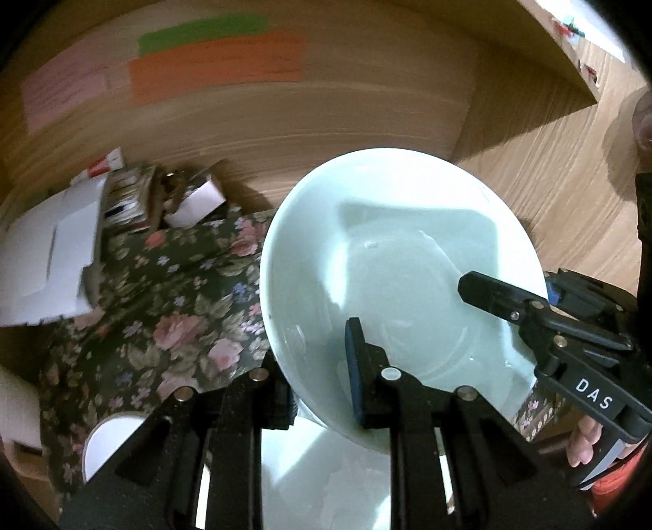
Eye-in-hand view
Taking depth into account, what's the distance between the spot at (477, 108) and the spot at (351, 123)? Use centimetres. Roughly 24.6 centimetres.
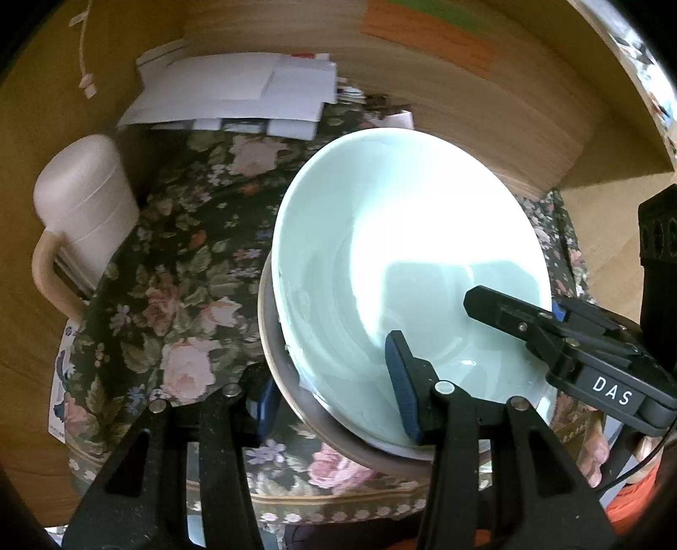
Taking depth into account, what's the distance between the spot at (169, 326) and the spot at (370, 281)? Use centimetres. Roughly 17.5 centimetres.
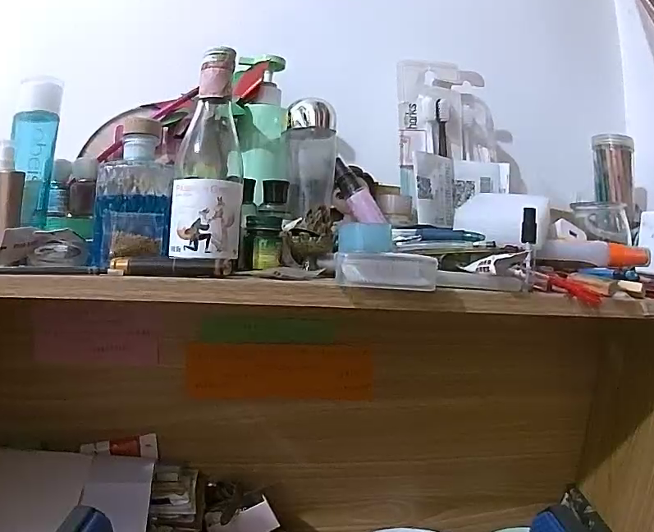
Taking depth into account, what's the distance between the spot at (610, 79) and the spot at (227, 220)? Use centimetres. Roughly 59.9 centimetres.
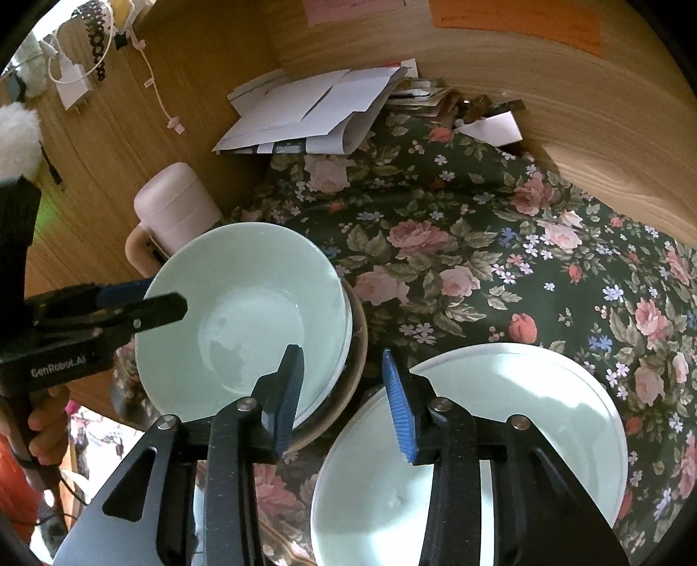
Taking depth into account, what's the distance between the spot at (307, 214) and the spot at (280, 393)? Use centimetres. Roughly 27.4 centimetres.
